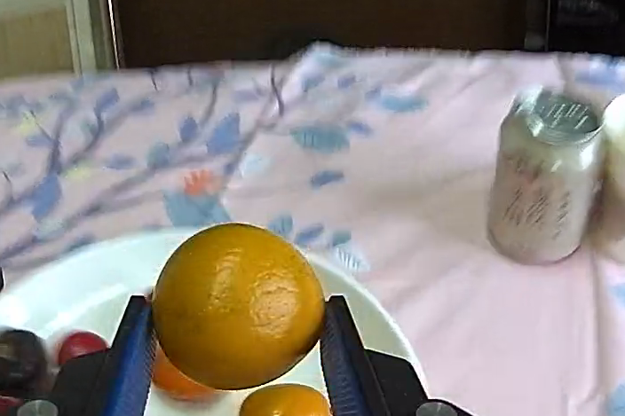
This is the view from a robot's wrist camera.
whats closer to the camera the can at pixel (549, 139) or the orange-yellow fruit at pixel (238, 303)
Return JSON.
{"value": "orange-yellow fruit"}
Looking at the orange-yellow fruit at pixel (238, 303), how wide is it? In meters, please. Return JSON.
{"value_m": 0.036}
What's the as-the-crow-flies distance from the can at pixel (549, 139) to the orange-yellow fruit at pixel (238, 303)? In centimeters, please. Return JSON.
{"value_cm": 22.3}
